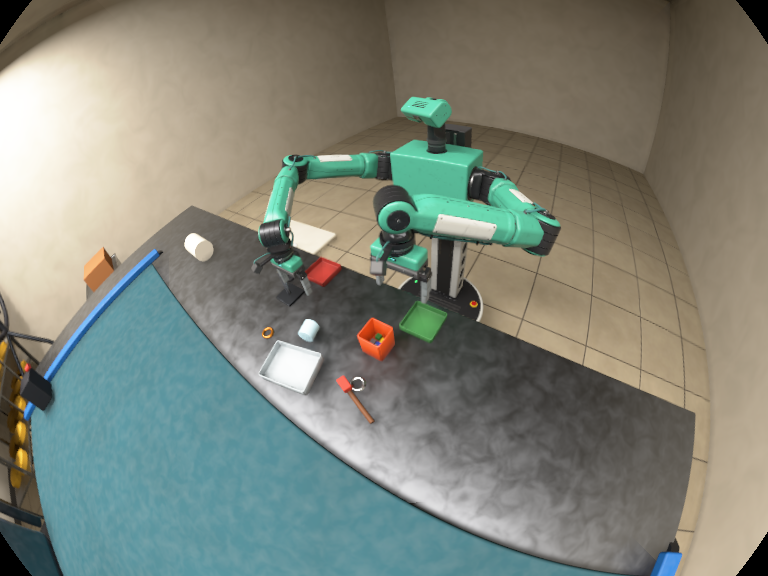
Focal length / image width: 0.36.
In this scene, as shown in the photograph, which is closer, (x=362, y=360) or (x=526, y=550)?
(x=526, y=550)

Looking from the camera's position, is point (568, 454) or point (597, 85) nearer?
point (568, 454)

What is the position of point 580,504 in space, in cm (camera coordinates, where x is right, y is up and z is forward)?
(52.0, -57.3, 42.7)

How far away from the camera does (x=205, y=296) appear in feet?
3.68

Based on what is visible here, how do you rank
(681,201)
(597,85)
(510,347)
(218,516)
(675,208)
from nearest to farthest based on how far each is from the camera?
(218,516) < (510,347) < (681,201) < (675,208) < (597,85)

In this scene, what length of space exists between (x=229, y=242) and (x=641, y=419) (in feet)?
6.74

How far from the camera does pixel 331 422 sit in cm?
70.3

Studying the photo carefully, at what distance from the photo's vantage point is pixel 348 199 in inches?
129.09

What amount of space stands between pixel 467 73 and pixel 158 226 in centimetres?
661.4

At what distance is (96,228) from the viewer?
2015 mm

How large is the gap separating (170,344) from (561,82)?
22.441ft

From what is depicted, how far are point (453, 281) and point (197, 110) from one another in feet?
13.05

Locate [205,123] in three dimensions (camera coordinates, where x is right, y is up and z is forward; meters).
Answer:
(-2.526, 2.328, 2.809)

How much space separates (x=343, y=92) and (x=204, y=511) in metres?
6.26

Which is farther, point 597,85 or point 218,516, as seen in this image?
point 597,85

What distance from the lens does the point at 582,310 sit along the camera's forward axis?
5.886 ft

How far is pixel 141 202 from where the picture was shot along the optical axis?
2.49 meters

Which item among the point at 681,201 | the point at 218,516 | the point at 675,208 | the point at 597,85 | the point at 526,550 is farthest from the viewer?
the point at 597,85

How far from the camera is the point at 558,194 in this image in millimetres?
3003

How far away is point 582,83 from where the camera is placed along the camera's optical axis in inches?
131.21

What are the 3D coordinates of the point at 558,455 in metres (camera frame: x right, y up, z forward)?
(0.475, -0.456, 0.542)

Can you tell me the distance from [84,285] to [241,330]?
3.52 metres

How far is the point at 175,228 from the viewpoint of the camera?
5.644 feet
